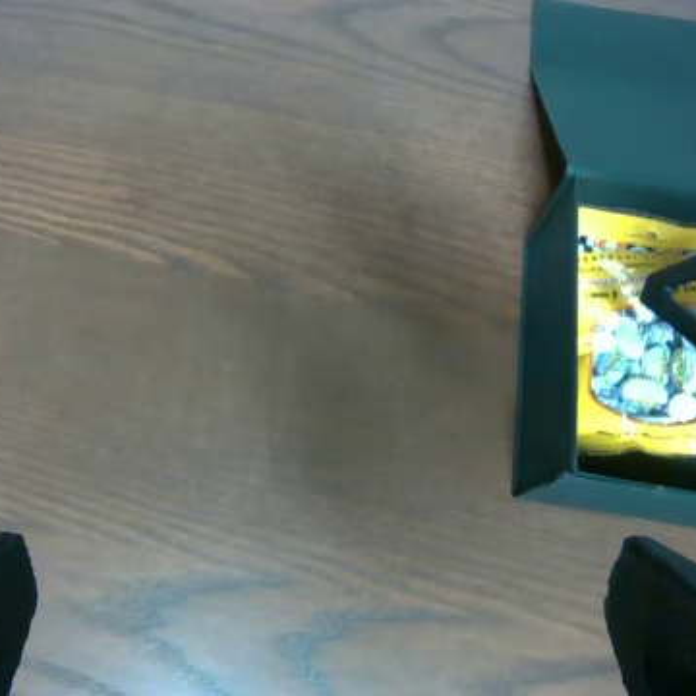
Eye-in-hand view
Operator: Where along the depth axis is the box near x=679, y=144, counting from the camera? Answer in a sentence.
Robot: In camera coordinates, the box near x=679, y=144 has a depth of 41.5 cm.
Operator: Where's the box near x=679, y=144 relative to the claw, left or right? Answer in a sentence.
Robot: For alignment with the box near x=679, y=144, the direction of travel is right.
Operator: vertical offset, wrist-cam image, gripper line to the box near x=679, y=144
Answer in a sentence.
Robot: In the wrist camera image, the vertical offset of the box near x=679, y=144 from the gripper's pointing line is 1.2 cm up.
